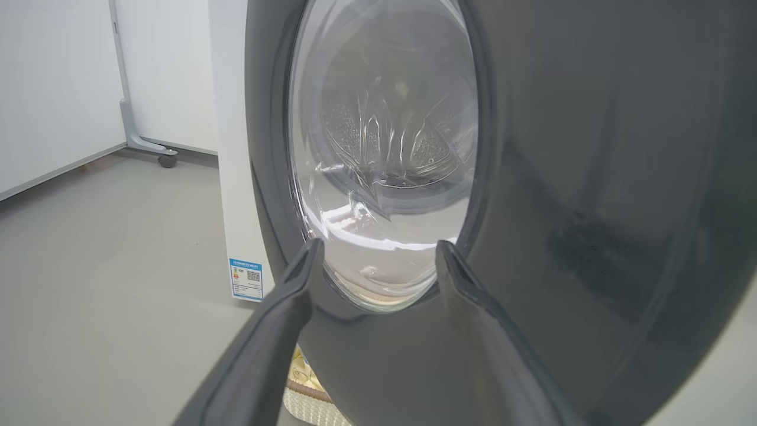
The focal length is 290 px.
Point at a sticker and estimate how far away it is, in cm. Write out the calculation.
Pixel: (245, 271)
Edges: (231, 280), (261, 279)
Size in pixels = sqrt((261 - 231)**2 + (280 - 279)**2) = 30 px
Actual size ~ 6.2 cm
Distance = focal length * actual size / size in pixels = 290 * 6.2 / 30 = 59.9 cm
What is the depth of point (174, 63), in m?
0.919
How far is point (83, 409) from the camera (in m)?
0.412
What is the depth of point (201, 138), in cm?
104.8
